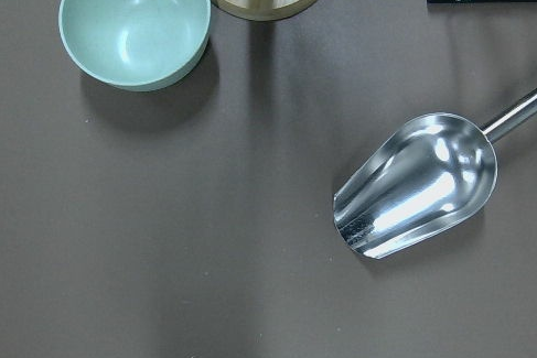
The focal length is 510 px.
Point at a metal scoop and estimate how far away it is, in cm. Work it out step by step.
Position in the image: (429, 177)
Endpoints: (439, 114), (484, 203)
Apparent size = √((484 − 439)² + (203 − 114)²) = 100 px
Real size ≈ 8.6 cm
Depth = focal length × real size / apparent size = 510 × 8.6 / 100 = 43.9 cm
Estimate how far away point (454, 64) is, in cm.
49.0
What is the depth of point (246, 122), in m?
0.488
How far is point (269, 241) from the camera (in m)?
0.471
